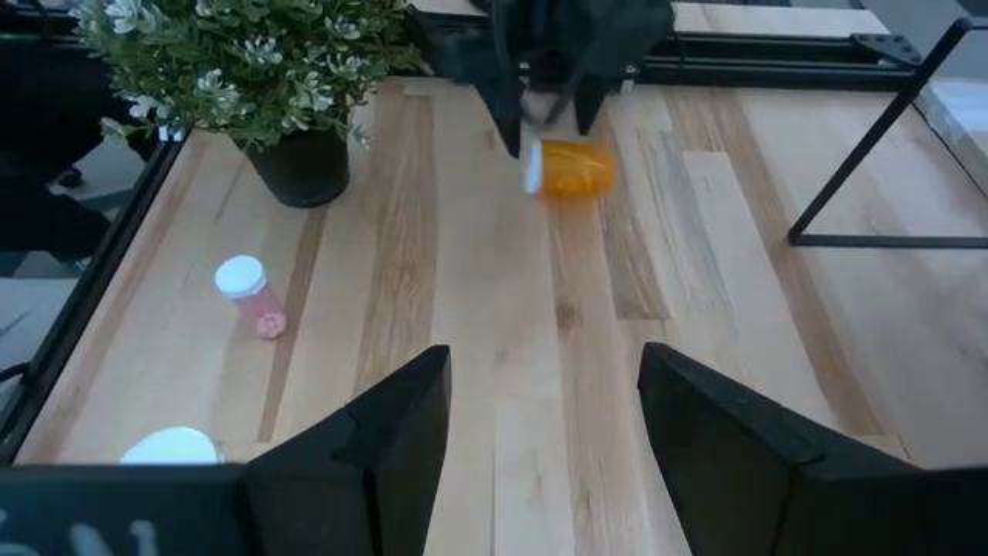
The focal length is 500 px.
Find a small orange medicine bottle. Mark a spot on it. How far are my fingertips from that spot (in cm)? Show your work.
Where the fingertips would meet: pixel (550, 366), depth ≈ 10.9 cm
Small orange medicine bottle: pixel (571, 167), depth ≈ 39.5 cm
Forward = object depth − fingertip depth = 39.5 − 10.9 = 28.6 cm
Right of the fingertips ≈ 4.5 cm
Down from the fingertips ≈ -10.8 cm
Straight-line distance = √(forward² + right² + down²) = √(28.6² + 4.5² + (-10.8)²) = 30.9 cm
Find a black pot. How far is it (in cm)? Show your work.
Position in the image: (303, 167)
Opposite edges: (263, 179), (345, 160)
Size in the image = √((345 − 263)² + (179 − 160)²) = 84 px
True size ≈ 6.3 cm
Distance = focal length × true size / size in the image = 500 × 6.3 / 84 = 37.5 cm
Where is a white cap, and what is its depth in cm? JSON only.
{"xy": [241, 278], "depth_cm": 29.1}
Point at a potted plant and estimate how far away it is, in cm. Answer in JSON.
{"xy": [255, 70], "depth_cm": 27.9}
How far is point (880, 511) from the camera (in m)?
0.047
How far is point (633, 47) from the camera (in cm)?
30.2
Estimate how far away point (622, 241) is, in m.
0.400
